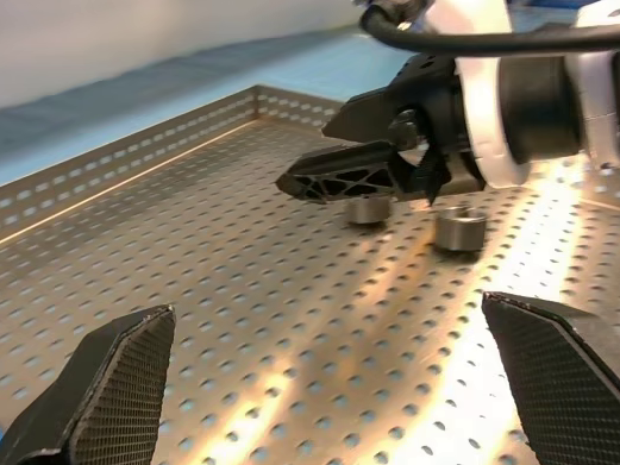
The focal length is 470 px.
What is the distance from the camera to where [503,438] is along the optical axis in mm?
213

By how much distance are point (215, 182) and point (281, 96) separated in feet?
0.501

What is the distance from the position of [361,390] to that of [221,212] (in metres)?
0.194

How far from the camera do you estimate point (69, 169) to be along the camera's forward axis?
0.356m

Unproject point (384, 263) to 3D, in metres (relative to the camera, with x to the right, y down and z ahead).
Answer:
(0.051, 0.022, 0.322)

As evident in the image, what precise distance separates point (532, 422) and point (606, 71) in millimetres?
129

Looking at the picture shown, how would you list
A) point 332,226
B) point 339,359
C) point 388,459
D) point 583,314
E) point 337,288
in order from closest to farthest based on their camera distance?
point 583,314 < point 388,459 < point 339,359 < point 337,288 < point 332,226

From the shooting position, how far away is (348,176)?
0.233m

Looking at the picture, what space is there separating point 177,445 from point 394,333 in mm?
130

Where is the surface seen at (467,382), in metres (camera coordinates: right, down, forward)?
(0.080, 0.077, 0.240)

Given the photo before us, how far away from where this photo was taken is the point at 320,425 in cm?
21.9

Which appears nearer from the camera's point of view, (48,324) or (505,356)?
(505,356)

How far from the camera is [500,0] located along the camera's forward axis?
17.1 centimetres

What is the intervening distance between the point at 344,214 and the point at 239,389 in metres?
0.179

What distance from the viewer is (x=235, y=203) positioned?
384 mm

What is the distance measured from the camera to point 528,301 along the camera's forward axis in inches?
3.66

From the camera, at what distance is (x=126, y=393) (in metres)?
0.074

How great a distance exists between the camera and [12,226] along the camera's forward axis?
0.331 meters

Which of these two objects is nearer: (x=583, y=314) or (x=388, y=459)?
(x=583, y=314)

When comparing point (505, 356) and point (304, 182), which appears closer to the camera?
point (505, 356)

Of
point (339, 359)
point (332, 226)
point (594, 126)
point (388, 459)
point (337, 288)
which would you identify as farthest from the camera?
point (332, 226)

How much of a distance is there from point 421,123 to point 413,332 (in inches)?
4.80

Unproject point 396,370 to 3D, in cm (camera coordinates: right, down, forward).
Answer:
(4.5, 7.2, 24.5)
